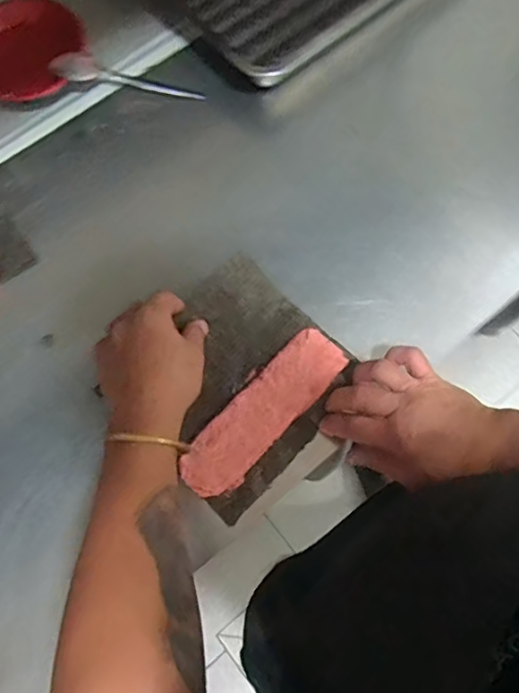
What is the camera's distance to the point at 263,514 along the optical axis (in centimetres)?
125.9

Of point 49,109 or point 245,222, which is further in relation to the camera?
point 245,222

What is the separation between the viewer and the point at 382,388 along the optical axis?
478 millimetres

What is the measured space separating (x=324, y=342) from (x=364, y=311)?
92.2cm

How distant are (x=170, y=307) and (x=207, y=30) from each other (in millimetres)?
324

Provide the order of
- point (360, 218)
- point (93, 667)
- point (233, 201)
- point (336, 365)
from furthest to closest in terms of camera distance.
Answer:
point (360, 218)
point (233, 201)
point (336, 365)
point (93, 667)

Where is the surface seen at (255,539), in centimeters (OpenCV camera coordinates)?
(-0.9, 44.9, 124.7)

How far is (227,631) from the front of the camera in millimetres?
1195

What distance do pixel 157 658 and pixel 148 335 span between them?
0.241m

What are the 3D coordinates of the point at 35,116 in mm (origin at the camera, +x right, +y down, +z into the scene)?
(-254, -260, 607)

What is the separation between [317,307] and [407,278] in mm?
248

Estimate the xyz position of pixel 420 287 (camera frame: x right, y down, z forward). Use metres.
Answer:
(0.419, -0.153, 1.398)

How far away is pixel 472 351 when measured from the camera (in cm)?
138.9

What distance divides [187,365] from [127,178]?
0.304 metres

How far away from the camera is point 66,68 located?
23.53 inches

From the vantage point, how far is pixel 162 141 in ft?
2.126

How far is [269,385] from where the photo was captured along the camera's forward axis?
0.524 metres

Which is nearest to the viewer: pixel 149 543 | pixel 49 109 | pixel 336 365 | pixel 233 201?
pixel 149 543

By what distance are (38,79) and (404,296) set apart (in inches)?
40.67

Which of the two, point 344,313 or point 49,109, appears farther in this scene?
point 344,313

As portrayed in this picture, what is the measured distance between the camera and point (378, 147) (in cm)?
132.5

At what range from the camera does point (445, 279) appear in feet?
4.542

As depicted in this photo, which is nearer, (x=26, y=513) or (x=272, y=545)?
(x=26, y=513)
